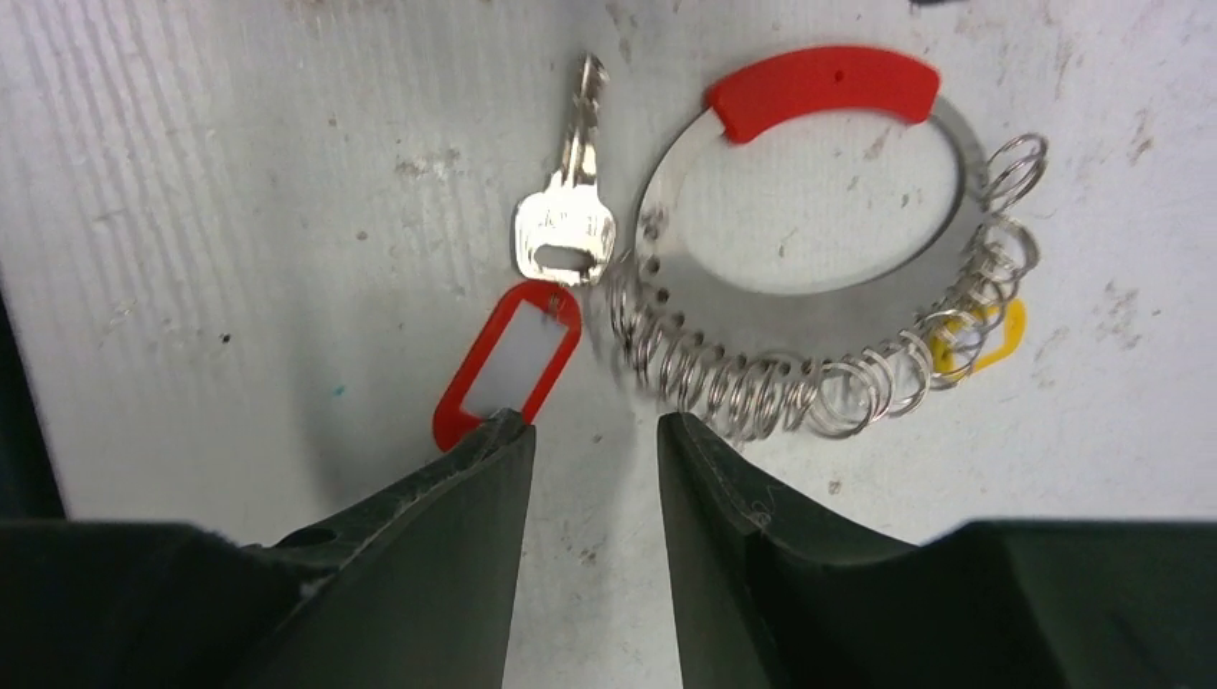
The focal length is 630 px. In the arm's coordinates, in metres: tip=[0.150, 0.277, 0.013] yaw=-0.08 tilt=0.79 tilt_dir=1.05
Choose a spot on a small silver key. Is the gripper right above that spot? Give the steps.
Small silver key: pixel (564, 218)
Going straight down, the gripper lands at: (574, 408)
Error right in the picture ~ -0.003 m
Error up in the picture ~ 0.048 m
Picture right, in the arm's axes = (cos(yaw), sin(yaw)) = (cos(-0.08), sin(-0.08)) = (0.997, -0.080)
Picture up, in the arm's axes = (-sin(yaw), cos(yaw)) = (0.080, 0.997)
Move = error right * picture right + error up * picture up = -0.003 * (0.997, -0.080) + 0.048 * (0.080, 0.997) = (0.001, 0.048) m
New position = tip + move = (0.150, 0.277) + (0.001, 0.048) = (0.151, 0.325) m
Length of the move = sqrt(0.001**2 + 0.048**2) = 0.048 m
Lined up (within 0.02 m)? 0.048 >= 0.02, so no
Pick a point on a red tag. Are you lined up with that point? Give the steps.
Red tag: pixel (521, 350)
Going straight down, the gripper lands at: (574, 408)
Error right in the picture ~ -0.014 m
Error up in the picture ~ 0.016 m
Picture right, in the arm's axes = (cos(yaw), sin(yaw)) = (cos(-0.08), sin(-0.08)) = (0.997, -0.080)
Picture up, in the arm's axes = (-sin(yaw), cos(yaw)) = (0.080, 0.997)
Move = error right * picture right + error up * picture up = -0.014 * (0.997, -0.080) + 0.016 * (0.080, 0.997) = (-0.013, 0.017) m
New position = tip + move = (0.150, 0.277) + (-0.013, 0.017) = (0.137, 0.294) m
Length of the move = sqrt((-0.013)**2 + 0.017**2) = 0.021 m
Lined up (within 0.02 m)? 0.021 >= 0.02, so no
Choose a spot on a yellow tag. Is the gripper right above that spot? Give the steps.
Yellow tag: pixel (1016, 312)
Going straight down, the gripper lands at: (574, 408)
Error right in the picture ~ 0.173 m
Error up in the picture ~ 0.017 m
Picture right, in the arm's axes = (cos(yaw), sin(yaw)) = (cos(-0.08), sin(-0.08)) = (0.997, -0.080)
Picture up, in the arm's axes = (-sin(yaw), cos(yaw)) = (0.080, 0.997)
Move = error right * picture right + error up * picture up = 0.173 * (0.997, -0.080) + 0.017 * (0.080, 0.997) = (0.174, 0.003) m
New position = tip + move = (0.150, 0.277) + (0.174, 0.003) = (0.324, 0.280) m
Length of the move = sqrt(0.174**2 + 0.003**2) = 0.174 m
Lined up (within 0.02 m)? 0.174 >= 0.02, so no
